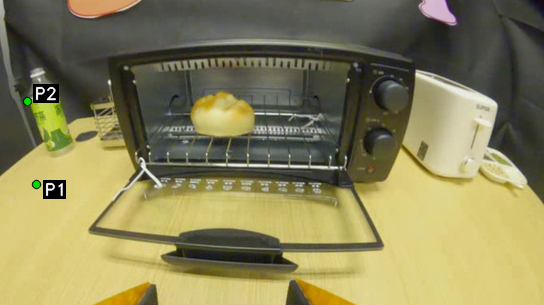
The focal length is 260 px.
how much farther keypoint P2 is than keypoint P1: 25.6cm
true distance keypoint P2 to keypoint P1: 53.3cm
